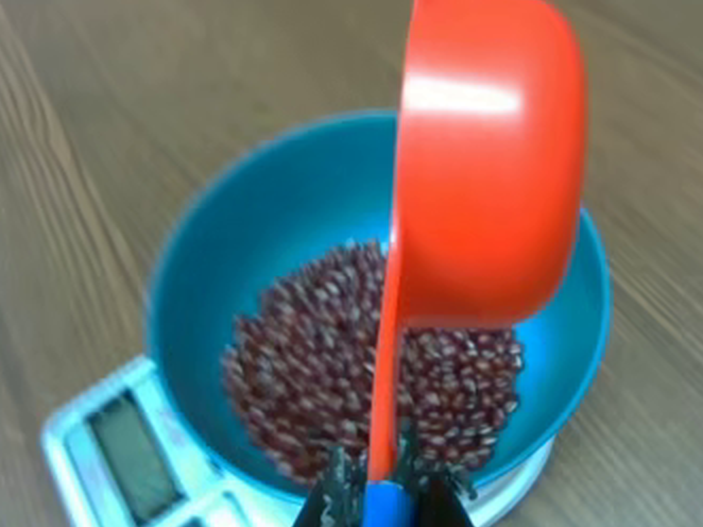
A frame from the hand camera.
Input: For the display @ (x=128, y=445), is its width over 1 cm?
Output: Yes
